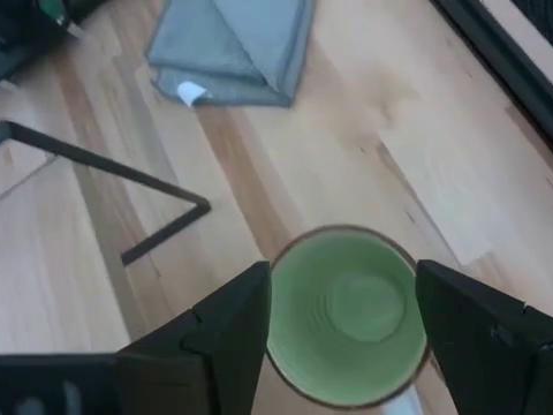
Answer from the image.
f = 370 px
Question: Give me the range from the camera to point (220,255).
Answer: around 33 cm

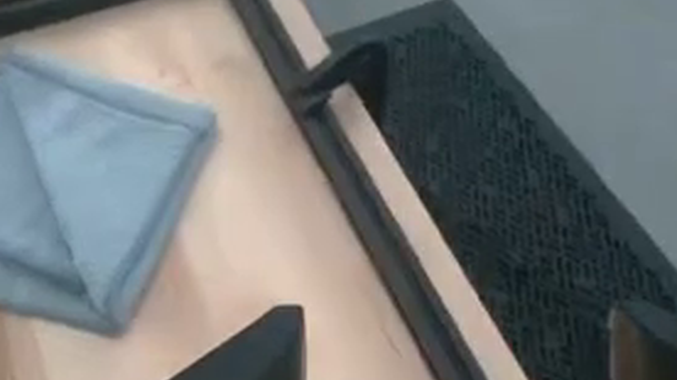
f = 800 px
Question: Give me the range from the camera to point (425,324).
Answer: around 42 cm

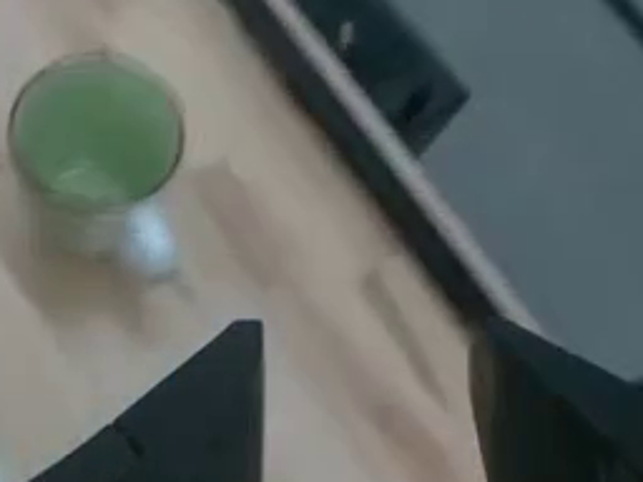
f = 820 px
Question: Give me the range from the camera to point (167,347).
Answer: around 49 cm

